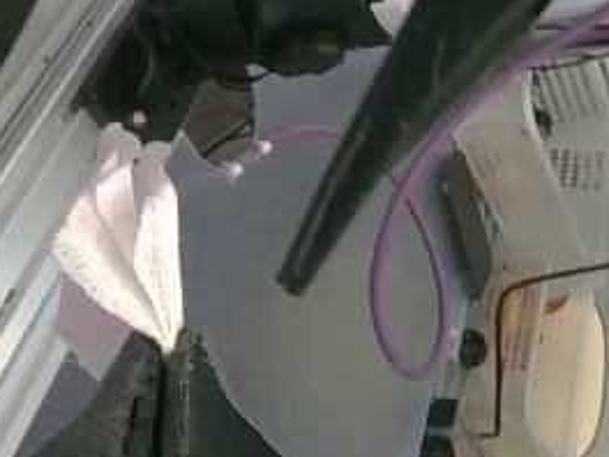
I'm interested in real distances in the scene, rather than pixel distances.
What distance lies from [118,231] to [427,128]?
2.07 inches

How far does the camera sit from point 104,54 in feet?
1.65

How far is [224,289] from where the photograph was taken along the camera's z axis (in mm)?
591

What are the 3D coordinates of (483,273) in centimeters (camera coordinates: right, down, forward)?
(19.5, 4.9, 101.8)

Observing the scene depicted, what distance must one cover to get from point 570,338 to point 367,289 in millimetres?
763

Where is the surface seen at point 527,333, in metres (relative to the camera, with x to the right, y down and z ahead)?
(0.275, 0.130, 1.157)

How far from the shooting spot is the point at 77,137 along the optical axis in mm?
482

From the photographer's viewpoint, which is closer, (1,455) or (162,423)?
(162,423)

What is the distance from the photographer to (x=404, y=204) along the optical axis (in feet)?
2.81

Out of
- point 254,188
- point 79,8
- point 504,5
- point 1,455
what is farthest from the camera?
point 254,188

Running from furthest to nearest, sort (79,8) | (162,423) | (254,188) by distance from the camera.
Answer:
(254,188) → (79,8) → (162,423)

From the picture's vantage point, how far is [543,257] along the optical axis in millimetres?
1053

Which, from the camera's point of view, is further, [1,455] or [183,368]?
[1,455]

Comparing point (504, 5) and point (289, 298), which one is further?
point (289, 298)

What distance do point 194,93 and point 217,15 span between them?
2.37 inches

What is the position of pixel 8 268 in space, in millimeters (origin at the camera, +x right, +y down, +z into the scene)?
(-146, 20, 432)

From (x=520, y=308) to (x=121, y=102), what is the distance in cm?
71.7

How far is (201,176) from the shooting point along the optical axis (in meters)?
0.58

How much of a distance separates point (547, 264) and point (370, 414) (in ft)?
1.28

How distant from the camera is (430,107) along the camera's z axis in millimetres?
144

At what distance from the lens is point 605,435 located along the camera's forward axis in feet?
8.11

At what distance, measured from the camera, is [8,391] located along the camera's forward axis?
42.5 cm
